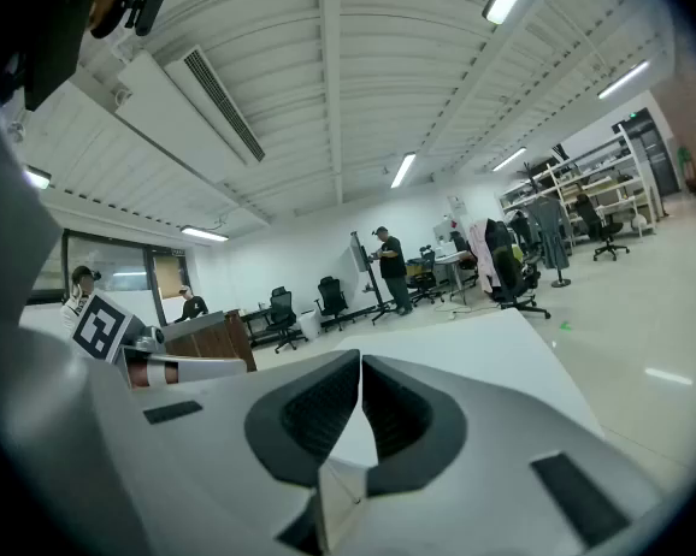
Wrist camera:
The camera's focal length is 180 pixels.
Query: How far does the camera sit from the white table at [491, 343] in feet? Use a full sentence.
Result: The white table at [491, 343] lies at roughly 1.4 ft from the camera.
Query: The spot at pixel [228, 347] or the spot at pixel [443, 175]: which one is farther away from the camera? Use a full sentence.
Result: Of the pair the spot at pixel [228, 347] and the spot at pixel [443, 175], the one farther out is the spot at pixel [443, 175].
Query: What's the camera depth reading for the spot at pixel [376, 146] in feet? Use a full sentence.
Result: The range from the camera to the spot at pixel [376, 146] is 7.9 ft.
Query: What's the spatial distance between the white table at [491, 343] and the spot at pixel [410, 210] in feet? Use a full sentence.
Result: The vector from the white table at [491, 343] to the spot at pixel [410, 210] has a length of 13.6 ft.
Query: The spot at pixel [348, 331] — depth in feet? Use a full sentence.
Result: The distance between the camera and the spot at pixel [348, 331] comes out to 10.9 ft.
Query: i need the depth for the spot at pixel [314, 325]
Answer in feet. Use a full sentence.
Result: The camera is separated from the spot at pixel [314, 325] by 11.7 ft.
